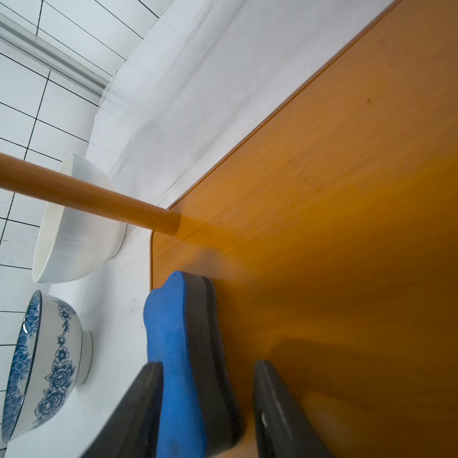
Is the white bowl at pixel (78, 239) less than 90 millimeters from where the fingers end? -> no
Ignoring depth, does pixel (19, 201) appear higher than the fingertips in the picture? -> yes
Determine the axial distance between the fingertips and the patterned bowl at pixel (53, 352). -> roughly 8.6 centimeters
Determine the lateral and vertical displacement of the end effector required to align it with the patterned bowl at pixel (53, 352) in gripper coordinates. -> 13.1 centimeters to the left / 9.5 centimeters down
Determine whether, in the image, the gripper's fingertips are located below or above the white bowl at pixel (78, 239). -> below
